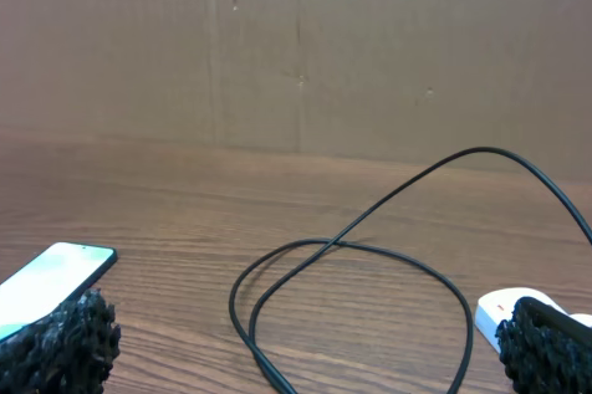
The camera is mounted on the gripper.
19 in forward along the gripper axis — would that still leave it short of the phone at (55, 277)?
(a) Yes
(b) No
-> (b) No
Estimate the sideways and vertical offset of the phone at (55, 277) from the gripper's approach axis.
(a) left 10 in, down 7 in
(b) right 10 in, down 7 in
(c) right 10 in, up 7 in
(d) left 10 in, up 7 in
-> (a) left 10 in, down 7 in
